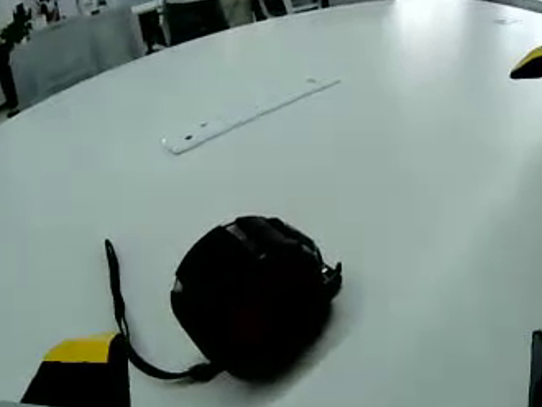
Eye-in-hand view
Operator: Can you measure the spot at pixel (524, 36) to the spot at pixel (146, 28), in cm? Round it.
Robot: 341 cm
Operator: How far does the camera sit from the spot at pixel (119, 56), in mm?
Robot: 963 mm
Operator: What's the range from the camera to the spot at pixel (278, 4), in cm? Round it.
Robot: 291 cm
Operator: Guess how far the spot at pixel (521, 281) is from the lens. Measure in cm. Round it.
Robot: 21 cm
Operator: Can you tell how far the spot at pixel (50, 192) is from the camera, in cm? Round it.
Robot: 40 cm
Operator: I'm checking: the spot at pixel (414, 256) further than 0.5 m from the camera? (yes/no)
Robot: no
